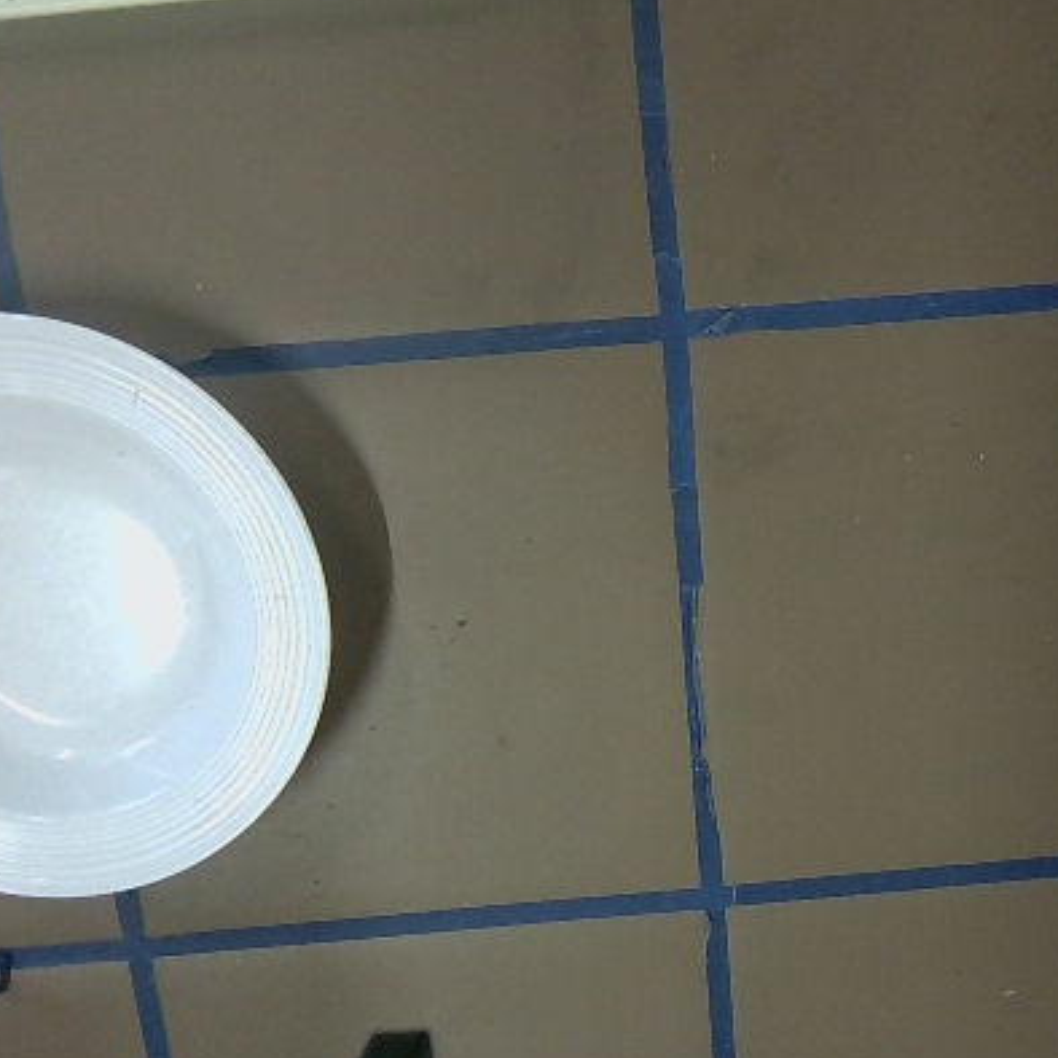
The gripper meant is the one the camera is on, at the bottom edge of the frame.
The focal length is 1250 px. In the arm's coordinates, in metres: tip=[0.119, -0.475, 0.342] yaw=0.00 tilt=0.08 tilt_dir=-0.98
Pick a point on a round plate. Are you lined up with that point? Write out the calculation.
Round plate: at (92, 643)
Going straight down, the gripper lands at: (707, 594)
Gap right in the image ≈ -0.240 m
Gap up in the image ≈ -0.010 m
Image right, in the arm's axes = (cos(yaw), sin(yaw)) = (cos(0.00), sin(0.00)) = (1.000, 0.000)
Image up, in the arm's axes = (-sin(yaw), cos(yaw)) = (0.000, 1.000)
Move = gap right × image right + gap up × image up = -0.240 × (1.000, 0.000) + (-0.010) × (0.000, 1.000) = (-0.240, -0.010) m
New position = tip + move = (0.119, -0.475) + (-0.240, -0.010) = (-0.121, -0.485) m
Length of the move = √((-0.240)² + (-0.010)²) = 0.240 m
Lined up (within 0.02 m)? 0.240 ≥ 0.02, so no
